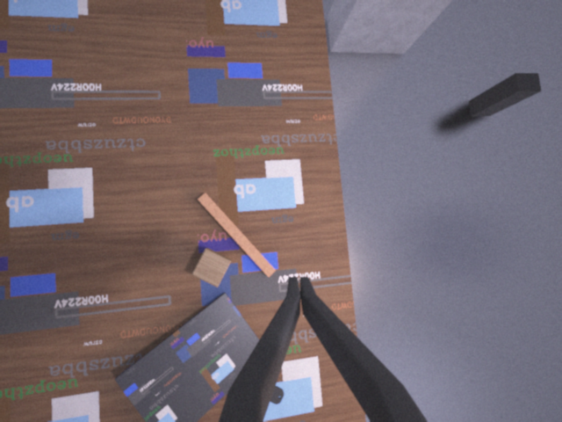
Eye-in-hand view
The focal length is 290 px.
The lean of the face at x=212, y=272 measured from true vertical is 90 deg.
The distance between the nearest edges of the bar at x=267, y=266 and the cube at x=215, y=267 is 2.4 centimeters.
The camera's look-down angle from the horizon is 79 deg.
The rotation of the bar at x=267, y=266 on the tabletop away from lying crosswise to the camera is 47 deg.
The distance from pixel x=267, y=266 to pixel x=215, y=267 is 8.0 centimeters.
